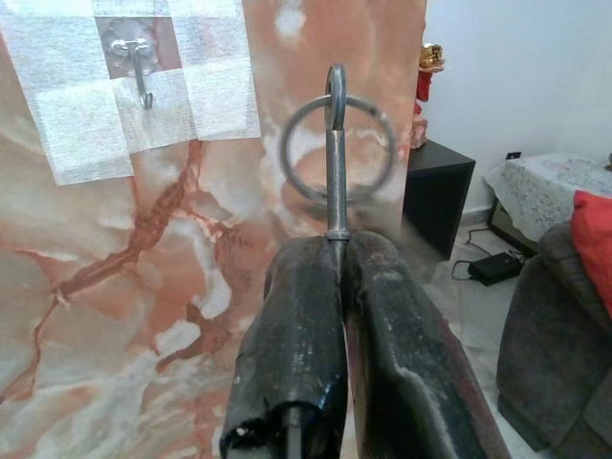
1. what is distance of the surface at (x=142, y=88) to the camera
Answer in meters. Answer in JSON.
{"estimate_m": 0.178}
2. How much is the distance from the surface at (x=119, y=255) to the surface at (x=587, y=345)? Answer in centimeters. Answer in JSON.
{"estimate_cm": 90.3}
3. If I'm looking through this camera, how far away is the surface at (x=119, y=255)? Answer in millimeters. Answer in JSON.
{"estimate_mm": 207}
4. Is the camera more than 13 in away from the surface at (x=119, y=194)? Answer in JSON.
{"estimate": false}
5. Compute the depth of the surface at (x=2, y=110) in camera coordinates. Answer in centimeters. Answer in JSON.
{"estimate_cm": 15.9}
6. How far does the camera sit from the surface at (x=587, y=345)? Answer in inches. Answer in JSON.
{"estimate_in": 30.5}
